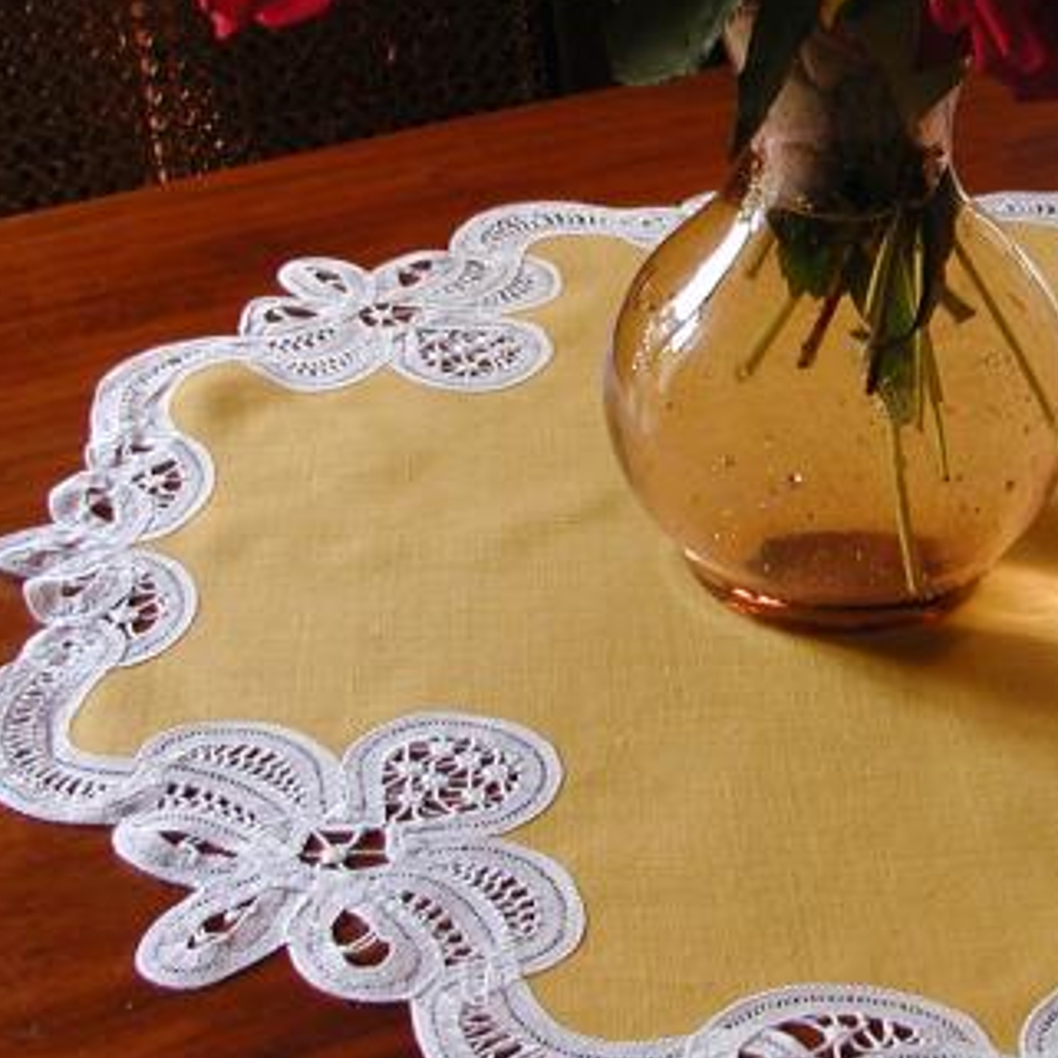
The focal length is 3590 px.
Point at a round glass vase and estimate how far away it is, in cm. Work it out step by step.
Pixel: (842, 367)
Edge pixels: (842, 37), (842, 624)
Apparent span = 624 - 37 = 587 px
Real span: about 17.9 cm
Distance = focal length * real span / apparent span = 3590 * 17.9 / 587 = 109.5 cm
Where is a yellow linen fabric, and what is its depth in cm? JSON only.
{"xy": [878, 743], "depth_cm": 107.6}
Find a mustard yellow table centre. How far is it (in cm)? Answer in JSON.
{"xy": [914, 802], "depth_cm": 105.2}
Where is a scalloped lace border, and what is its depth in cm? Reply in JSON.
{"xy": [861, 1053], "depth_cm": 96.6}
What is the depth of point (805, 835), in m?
1.039
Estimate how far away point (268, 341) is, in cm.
128.6
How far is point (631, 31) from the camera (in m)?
0.980
